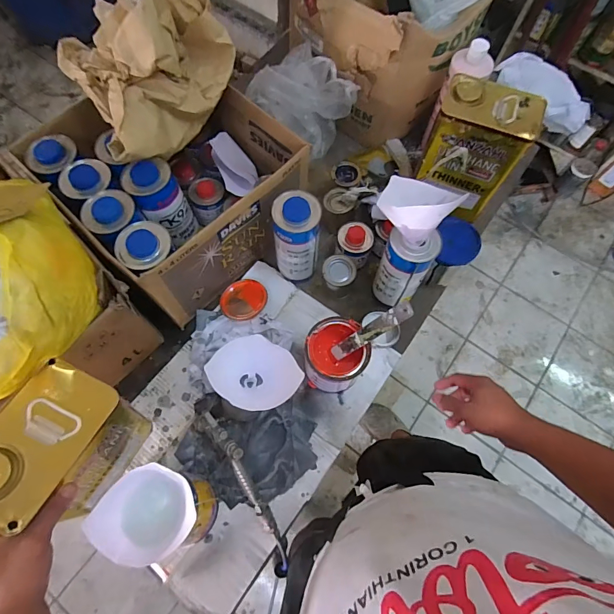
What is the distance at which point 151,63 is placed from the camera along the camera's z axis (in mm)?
561

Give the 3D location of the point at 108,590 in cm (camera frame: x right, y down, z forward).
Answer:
(-60.2, 85.9, 113.5)

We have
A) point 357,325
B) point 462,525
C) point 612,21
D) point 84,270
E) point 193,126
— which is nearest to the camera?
point 462,525

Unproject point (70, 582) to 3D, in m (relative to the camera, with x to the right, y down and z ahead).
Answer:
(-0.705, 0.824, 1.117)

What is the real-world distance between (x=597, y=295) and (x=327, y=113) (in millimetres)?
1466

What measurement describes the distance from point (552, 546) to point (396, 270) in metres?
0.429

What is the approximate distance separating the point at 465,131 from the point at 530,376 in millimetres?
1104

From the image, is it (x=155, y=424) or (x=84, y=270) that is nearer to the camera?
(x=84, y=270)

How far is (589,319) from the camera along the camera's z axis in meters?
1.515

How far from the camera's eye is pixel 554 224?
1.647 meters

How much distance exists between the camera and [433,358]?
142.8 centimetres

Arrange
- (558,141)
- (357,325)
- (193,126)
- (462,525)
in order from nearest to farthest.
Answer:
(462,525)
(357,325)
(193,126)
(558,141)

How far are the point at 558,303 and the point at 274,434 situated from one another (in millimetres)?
1409

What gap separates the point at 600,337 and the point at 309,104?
4.896 ft

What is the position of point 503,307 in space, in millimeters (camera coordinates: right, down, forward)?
(792, 3, 1505)

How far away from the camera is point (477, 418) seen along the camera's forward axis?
18.93 inches

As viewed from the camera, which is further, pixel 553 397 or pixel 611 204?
pixel 611 204

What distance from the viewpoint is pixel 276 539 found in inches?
23.61

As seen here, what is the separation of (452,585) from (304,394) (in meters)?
0.453

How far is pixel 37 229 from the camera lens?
1.548 ft

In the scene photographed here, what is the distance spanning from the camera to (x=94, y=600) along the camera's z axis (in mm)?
1123

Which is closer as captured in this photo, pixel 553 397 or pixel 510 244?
pixel 553 397

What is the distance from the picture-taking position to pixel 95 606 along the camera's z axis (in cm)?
111.8
